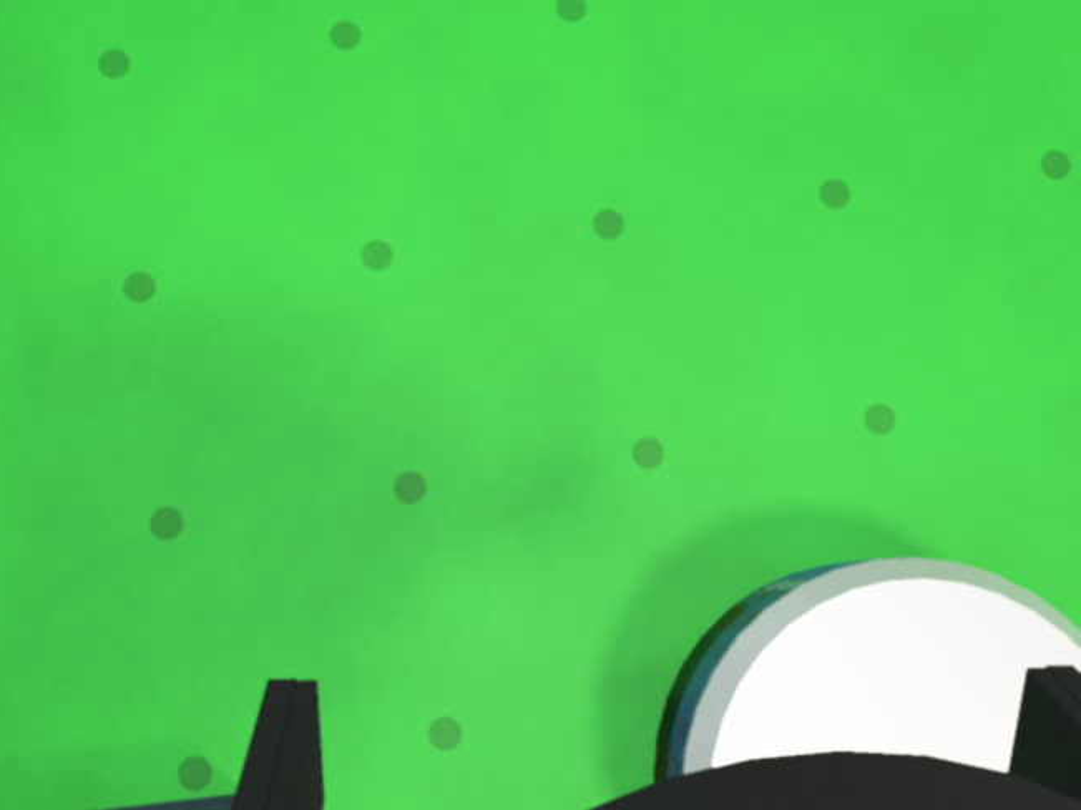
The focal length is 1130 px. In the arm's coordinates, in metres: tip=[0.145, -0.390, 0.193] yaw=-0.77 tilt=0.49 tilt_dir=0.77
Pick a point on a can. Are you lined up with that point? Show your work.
Can: pixel (864, 668)
Where the gripper would land: (567, 677)
Gap right in the image ≈ 0.048 m
Gap up in the image ≈ 0.004 m
Image right, in the arm's axes = (cos(yaw), sin(yaw)) = (cos(-0.77), sin(-0.77)) = (0.718, -0.696)
Image up, in the arm's axes = (-sin(yaw), cos(yaw)) = (0.696, 0.718)
Move = gap right × image right + gap up × image up = 0.048 × (0.718, -0.696) + 0.004 × (0.696, 0.718) = (0.037, -0.031) m
New position = tip + move = (0.145, -0.390) + (0.037, -0.031) = (0.182, -0.421) m
Distance to move = √(0.037² + (-0.031)²) = 0.048 m
Lined up (within 0.02 m)? 0.048 ≥ 0.02, so no
